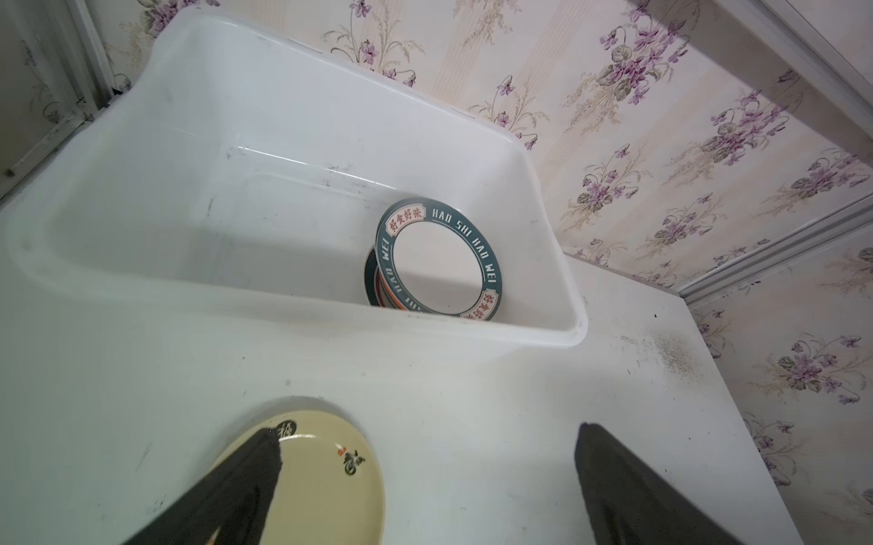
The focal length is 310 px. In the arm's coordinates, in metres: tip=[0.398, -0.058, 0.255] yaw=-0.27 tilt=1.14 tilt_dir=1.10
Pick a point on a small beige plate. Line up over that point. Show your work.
Small beige plate: at (328, 498)
Going straight down, the gripper lands at: (326, 486)
Error right in the picture ≈ 0.003 m
Error up in the picture ≈ -0.008 m
Picture right, in the arm's axes = (cos(yaw), sin(yaw)) = (cos(-0.27), sin(-0.27)) = (0.964, -0.267)
Picture up, in the arm's axes = (-sin(yaw), cos(yaw)) = (0.267, 0.964)
Move = error right * picture right + error up * picture up = 0.003 * (0.964, -0.267) + (-0.008) * (0.267, 0.964) = (0.001, -0.009) m
Goal = tip + move = (0.398, -0.058) + (0.001, -0.009) = (0.399, -0.067) m
Length of the move = sqrt(0.001^2 + (-0.009)^2) = 0.009 m
Lined up before the move (within 0.02 m)? 0.009 < 0.02, so yes
